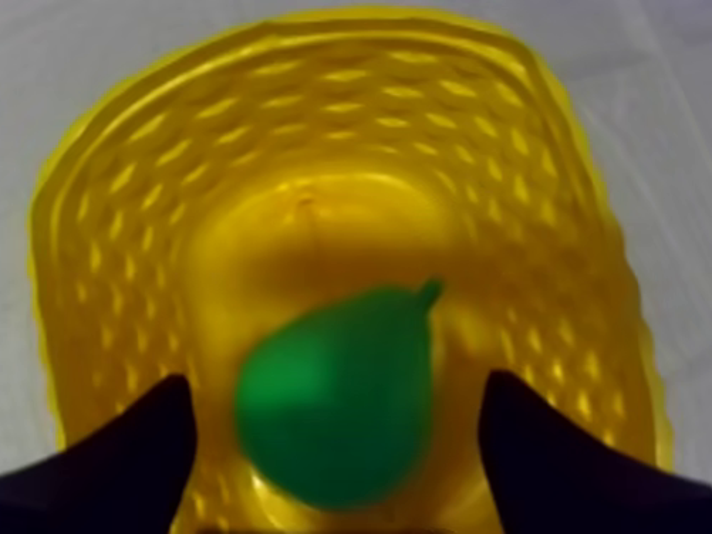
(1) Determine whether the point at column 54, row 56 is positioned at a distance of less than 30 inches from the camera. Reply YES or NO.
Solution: YES
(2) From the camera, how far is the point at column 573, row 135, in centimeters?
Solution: 16.3 centimeters
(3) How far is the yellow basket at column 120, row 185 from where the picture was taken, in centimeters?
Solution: 19.2 centimeters
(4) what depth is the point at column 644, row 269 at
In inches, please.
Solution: 10.2 inches
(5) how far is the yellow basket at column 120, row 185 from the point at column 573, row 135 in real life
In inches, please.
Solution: 6.3 inches
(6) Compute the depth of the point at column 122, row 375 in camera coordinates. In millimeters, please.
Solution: 185 millimeters
